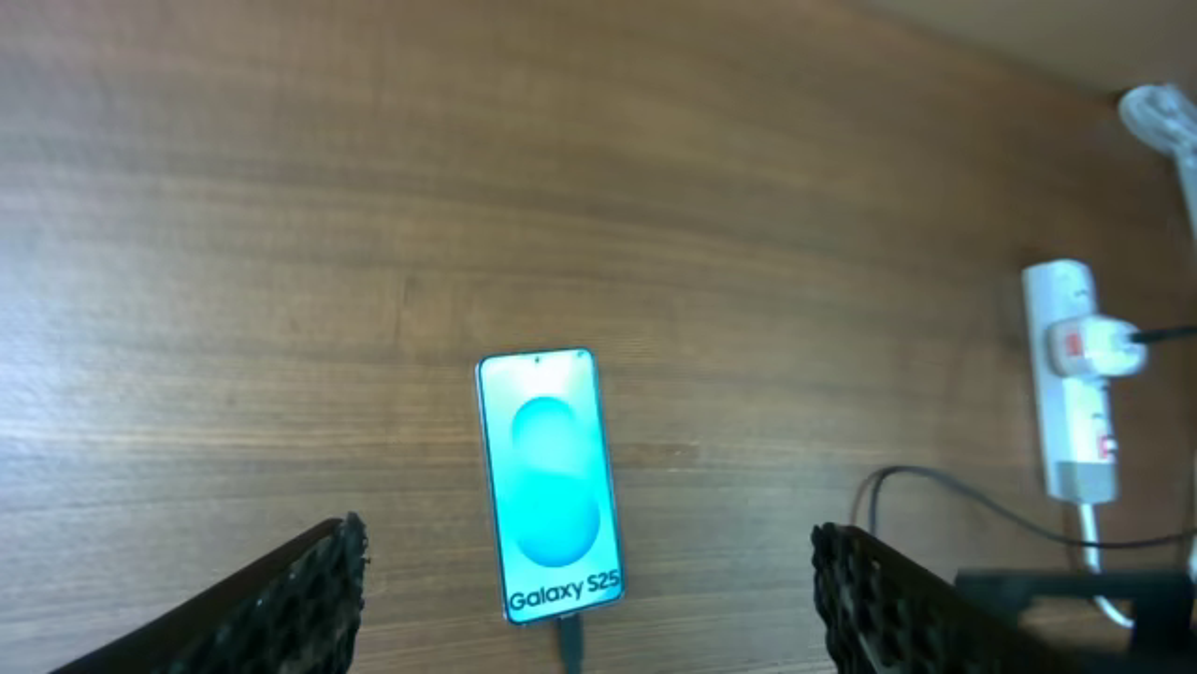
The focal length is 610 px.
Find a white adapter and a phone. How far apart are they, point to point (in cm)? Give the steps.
White adapter: at (1087, 352), depth ≈ 47.6 cm
Phone: at (537, 386), depth ≈ 34.7 cm
Difference across the image ≈ 42.3 cm
Depth difference = 47.6 − 34.7 = 12.9 cm
Straight-line distance = √(difference across the image² + depth difference²) = √(42.3² + 12.9²) = 44.2 cm
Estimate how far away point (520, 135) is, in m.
0.379
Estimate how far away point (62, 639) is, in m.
0.258
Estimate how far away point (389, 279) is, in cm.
33.4
